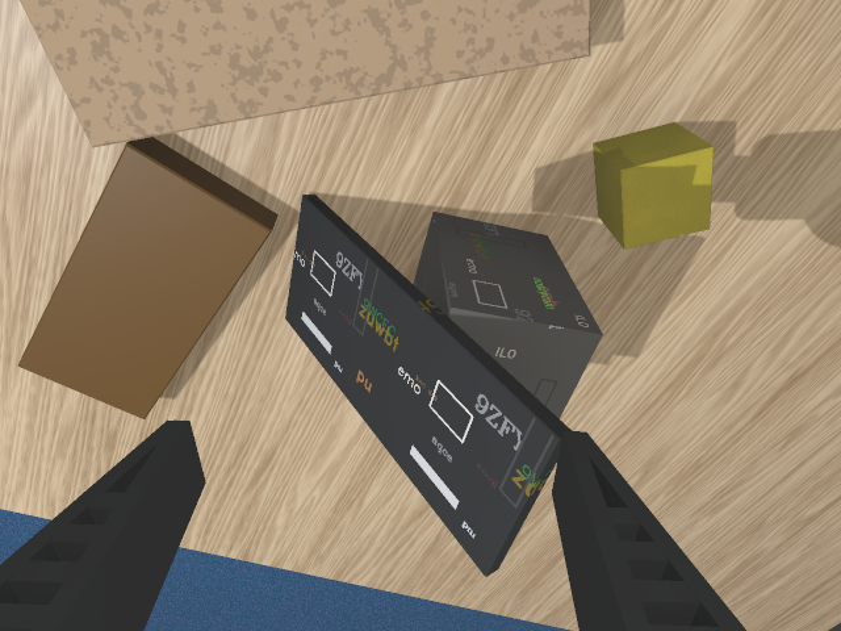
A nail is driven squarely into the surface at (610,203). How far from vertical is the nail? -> 90 deg
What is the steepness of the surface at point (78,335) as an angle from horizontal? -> 0 deg
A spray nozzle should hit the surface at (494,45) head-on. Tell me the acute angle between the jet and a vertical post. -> 0 deg
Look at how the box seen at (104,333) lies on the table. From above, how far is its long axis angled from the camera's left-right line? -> 52 deg
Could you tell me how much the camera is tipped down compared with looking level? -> 56 deg
